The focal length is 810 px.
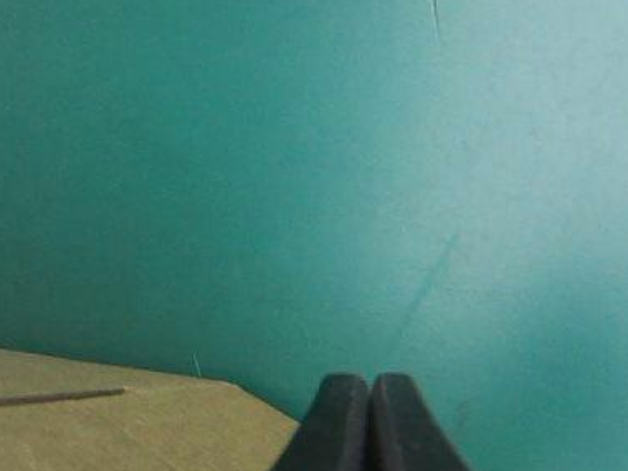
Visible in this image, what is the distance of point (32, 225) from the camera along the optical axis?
0.321 meters

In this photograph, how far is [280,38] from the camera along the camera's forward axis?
29.2cm

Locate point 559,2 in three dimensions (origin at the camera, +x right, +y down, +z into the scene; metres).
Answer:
(0.080, -0.076, 0.261)

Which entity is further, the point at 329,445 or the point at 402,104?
the point at 402,104

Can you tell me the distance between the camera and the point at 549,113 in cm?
26.0

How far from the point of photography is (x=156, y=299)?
0.993 feet

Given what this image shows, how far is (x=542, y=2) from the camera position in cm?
26.3

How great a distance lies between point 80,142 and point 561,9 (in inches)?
7.16

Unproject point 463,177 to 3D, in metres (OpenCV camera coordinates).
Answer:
(0.050, -0.019, 0.268)

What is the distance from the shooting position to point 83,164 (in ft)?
1.035

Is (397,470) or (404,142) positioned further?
(404,142)

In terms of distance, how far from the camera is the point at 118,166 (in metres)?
0.311

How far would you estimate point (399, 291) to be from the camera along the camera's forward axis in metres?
0.273

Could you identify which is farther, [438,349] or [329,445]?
[438,349]

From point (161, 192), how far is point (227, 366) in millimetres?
68

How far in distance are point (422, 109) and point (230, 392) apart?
0.374 feet

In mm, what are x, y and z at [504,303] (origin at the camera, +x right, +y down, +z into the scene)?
(62, 22, 262)

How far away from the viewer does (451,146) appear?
0.270 m

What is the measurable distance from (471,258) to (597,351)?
48mm

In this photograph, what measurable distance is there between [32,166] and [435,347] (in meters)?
0.170

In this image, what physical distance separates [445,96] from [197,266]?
0.107 meters
